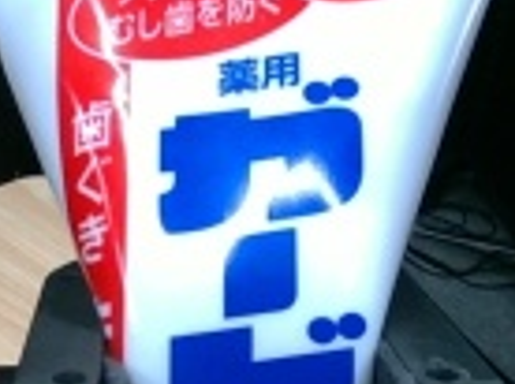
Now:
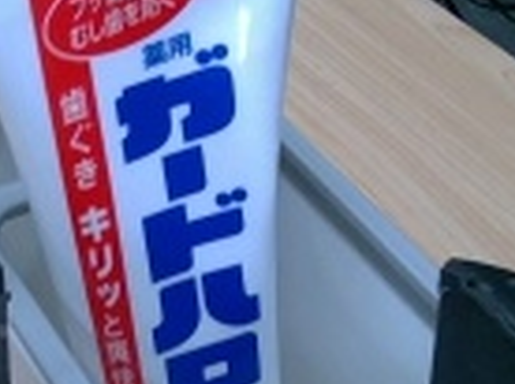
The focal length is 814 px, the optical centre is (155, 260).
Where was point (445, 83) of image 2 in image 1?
out of view
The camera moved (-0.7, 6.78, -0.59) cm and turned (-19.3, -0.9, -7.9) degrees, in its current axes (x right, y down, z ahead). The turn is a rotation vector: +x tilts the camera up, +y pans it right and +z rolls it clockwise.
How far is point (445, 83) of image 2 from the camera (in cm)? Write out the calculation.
Match in image 1: out of view, so can't triangulate
Depth by eye ≈ 38.9 cm
